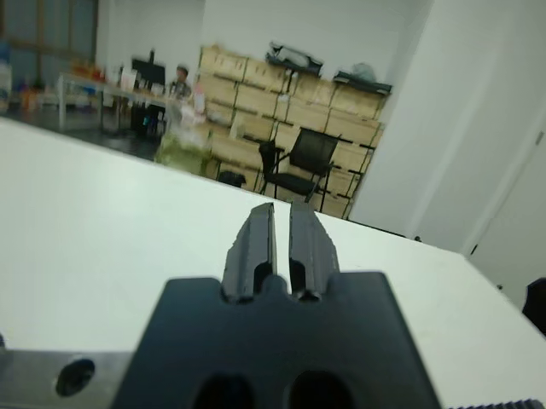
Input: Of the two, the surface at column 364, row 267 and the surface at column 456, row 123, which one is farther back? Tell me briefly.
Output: It would be the surface at column 456, row 123.
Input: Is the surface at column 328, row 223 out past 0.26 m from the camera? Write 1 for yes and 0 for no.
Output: 1
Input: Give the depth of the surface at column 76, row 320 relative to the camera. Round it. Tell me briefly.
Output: Maybe 0.2 m.
